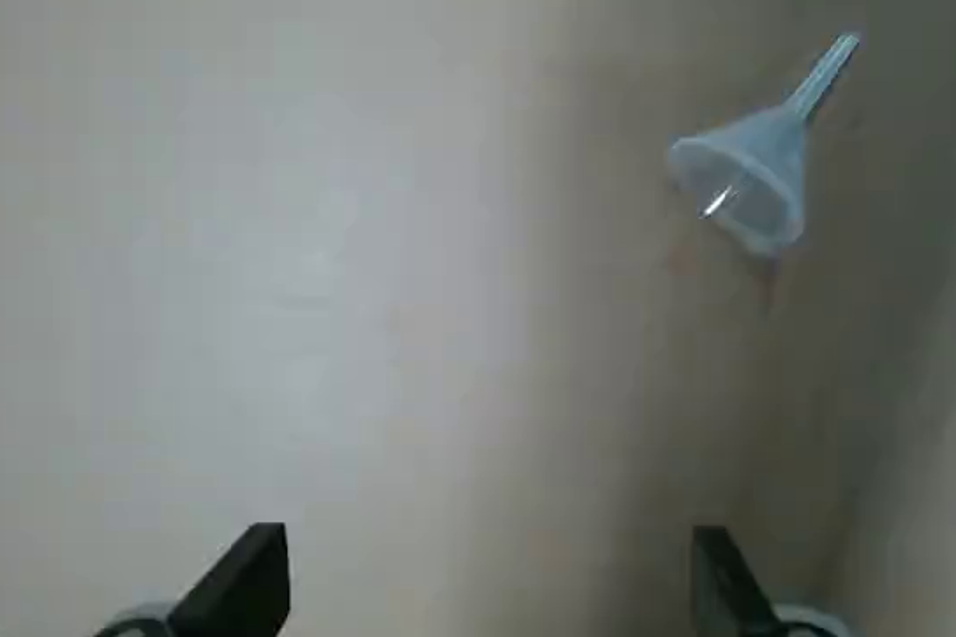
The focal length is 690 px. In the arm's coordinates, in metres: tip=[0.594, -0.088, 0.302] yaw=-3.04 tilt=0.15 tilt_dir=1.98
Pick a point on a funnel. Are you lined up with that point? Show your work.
Funnel: pixel (732, 172)
Going straight down, the gripper lands at: (503, 265)
Error right in the image ≈ 0.147 m
Error up in the image ≈ 0.059 m
Image right, in the arm's axes = (cos(yaw), sin(yaw)) = (cos(-3.04), sin(-3.04)) = (-0.995, -0.101)
Image up, in the arm's axes = (-sin(yaw), cos(yaw)) = (0.101, -0.995)
Move = error right × image right + error up × image up = 0.147 × (-0.995, -0.101) + 0.059 × (0.101, -0.995) = (-0.140, -0.074) m
Goal = tip + move = (0.594, -0.088) + (-0.140, -0.074) = (0.454, -0.162) m
Distance to move = √((-0.140)² + (-0.074)²) = 0.158 m
Lined up (within 0.02 m)? 0.158 ≥ 0.02, so no
